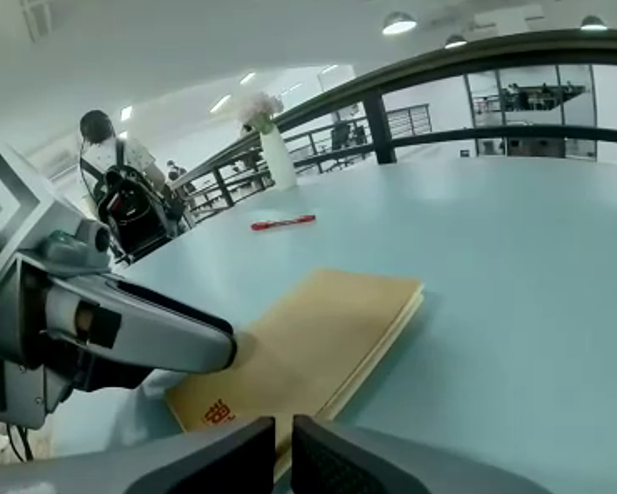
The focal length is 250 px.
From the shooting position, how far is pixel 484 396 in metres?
0.097

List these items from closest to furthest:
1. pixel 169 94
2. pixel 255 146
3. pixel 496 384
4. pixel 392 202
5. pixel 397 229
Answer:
pixel 496 384 → pixel 397 229 → pixel 392 202 → pixel 255 146 → pixel 169 94

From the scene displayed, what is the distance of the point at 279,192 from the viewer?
2.582 ft

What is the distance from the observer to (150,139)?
16.452 ft

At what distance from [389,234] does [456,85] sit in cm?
770.2

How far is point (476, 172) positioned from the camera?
16.54 inches

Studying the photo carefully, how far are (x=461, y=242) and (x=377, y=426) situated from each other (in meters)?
0.194

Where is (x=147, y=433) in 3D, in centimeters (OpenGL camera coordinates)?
(-11.5, -12.9, -12.8)

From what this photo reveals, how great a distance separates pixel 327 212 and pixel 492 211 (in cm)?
25.1

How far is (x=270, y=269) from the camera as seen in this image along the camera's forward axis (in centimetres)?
30.5

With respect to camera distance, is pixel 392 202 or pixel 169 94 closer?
pixel 392 202

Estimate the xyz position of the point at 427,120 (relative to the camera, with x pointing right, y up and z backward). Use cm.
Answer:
(311.5, 337.5, -625.1)

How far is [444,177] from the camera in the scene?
0.436 metres

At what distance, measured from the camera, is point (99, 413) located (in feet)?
0.500

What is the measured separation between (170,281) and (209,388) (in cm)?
30.6

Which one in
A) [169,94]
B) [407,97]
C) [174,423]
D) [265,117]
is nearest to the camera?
[174,423]

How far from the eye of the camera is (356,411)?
11.2 centimetres

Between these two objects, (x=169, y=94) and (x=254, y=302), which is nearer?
(x=254, y=302)

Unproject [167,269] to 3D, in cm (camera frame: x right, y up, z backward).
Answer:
(-28.6, -3.8, -46.8)

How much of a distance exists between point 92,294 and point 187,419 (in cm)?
9.6

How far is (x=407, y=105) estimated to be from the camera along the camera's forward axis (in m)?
6.085

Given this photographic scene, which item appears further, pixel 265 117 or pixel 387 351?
pixel 265 117

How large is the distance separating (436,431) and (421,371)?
3.6 centimetres
